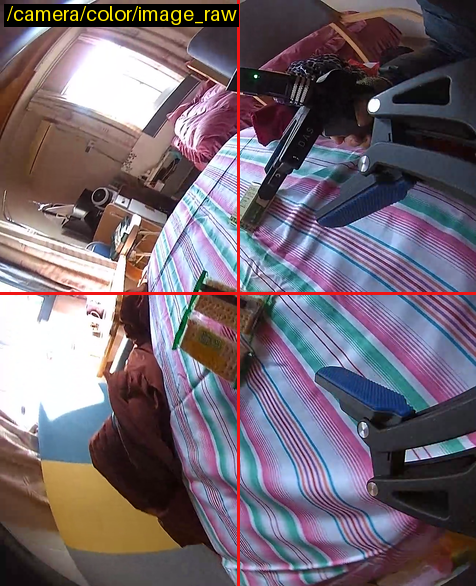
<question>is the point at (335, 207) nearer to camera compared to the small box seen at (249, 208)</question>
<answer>Yep</answer>
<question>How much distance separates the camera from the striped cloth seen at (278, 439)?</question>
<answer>~20.3 cm</answer>
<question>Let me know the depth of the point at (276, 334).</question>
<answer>~24.7 cm</answer>
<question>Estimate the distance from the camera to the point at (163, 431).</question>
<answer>~32.2 cm</answer>
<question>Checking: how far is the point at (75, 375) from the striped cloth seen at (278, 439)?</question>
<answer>~113.4 cm</answer>
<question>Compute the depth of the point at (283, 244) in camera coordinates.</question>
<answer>~27.2 cm</answer>
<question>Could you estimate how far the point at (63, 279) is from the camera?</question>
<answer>~116.0 cm</answer>
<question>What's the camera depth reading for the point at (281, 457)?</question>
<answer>~19.1 cm</answer>
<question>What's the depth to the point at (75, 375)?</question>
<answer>~80.8 cm</answer>
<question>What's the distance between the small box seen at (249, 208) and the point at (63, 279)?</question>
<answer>~160.7 cm</answer>
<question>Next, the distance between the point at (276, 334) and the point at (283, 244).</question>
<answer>~11.0 cm</answer>
